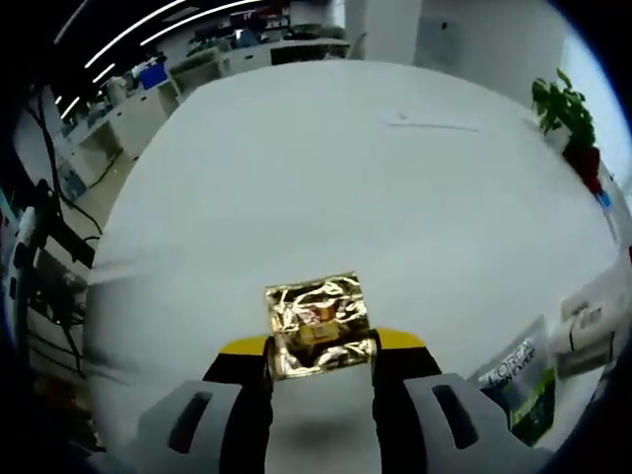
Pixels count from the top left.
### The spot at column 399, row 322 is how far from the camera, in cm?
12.6cm

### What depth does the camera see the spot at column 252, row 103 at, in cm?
34.5cm

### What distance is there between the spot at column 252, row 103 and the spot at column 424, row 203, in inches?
14.7in

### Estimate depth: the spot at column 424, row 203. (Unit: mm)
182mm

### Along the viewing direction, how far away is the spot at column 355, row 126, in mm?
263mm

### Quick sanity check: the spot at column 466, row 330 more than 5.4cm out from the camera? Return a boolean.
true

